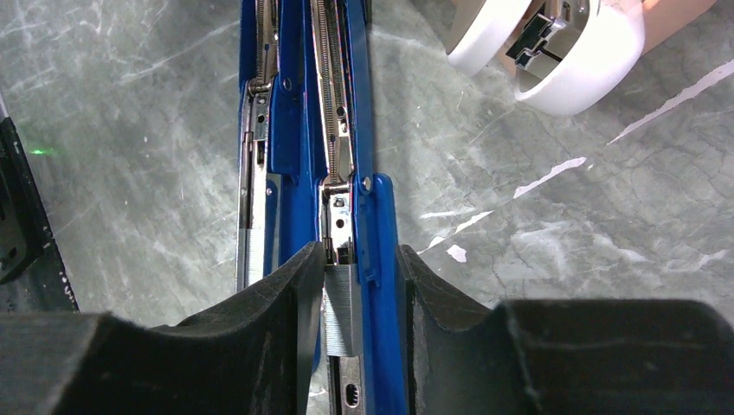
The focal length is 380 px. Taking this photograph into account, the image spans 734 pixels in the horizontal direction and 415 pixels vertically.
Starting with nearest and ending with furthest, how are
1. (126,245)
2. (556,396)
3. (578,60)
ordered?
(556,396) < (578,60) < (126,245)

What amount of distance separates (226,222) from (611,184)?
7.50 inches

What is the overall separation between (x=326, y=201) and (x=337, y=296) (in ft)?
0.132

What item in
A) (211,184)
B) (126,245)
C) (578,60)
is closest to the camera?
(578,60)

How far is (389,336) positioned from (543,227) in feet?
0.261

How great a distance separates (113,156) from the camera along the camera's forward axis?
252mm

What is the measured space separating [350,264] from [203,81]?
5.92 inches

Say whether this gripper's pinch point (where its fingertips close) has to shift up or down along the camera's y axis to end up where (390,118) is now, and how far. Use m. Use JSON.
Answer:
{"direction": "up", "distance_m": 0.060}

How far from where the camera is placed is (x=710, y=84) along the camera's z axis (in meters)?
0.133

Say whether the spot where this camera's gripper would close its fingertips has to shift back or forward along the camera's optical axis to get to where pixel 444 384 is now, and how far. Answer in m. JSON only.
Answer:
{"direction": "back", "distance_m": 0.090}

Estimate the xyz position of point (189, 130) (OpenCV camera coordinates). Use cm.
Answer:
(-11.2, -4.6, 22.6)

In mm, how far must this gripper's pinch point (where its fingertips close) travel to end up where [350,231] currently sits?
12

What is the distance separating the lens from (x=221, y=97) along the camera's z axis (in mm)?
217

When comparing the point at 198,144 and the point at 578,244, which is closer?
the point at 578,244

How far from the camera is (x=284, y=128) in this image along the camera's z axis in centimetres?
17.4

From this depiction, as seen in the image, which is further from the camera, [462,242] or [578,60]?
[462,242]

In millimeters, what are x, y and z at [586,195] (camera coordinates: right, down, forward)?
(84, -4, 147)

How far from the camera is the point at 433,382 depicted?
65 mm

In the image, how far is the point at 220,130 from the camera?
0.217m

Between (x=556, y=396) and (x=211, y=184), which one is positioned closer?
(x=556, y=396)

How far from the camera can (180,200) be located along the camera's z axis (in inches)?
8.99

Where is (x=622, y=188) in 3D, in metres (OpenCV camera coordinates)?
(0.095, -0.007, 0.143)

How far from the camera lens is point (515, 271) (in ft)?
0.514

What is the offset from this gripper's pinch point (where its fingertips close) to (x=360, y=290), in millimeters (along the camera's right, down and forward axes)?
(0, 17, 8)

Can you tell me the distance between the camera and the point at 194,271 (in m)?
0.223

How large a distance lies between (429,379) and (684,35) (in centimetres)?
15.5

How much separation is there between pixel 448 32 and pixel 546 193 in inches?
3.28
